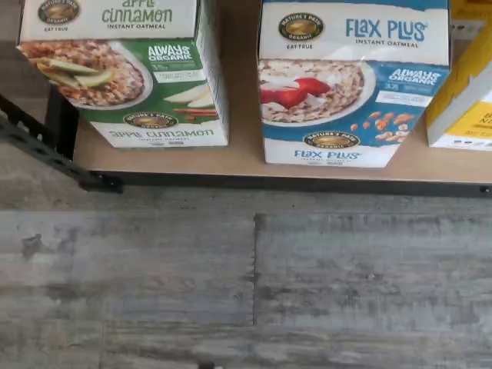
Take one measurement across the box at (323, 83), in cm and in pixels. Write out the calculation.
True size ≈ 12.2 cm
Edge pixels: (260, 83), (442, 83)
Size in the image = 442 - 260 = 182 px
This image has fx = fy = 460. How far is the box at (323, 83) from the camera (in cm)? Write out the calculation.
Distance = focal length · true size / size in the image = 460 · 12.2 / 182 = 30.8 cm
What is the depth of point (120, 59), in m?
0.33
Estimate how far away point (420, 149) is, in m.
0.50
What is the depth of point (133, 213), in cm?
58.2
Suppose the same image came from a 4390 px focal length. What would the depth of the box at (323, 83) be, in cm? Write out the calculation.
Distance = focal length · true size / size in the image = 4390 · 12.2 / 182 = 294.3 cm
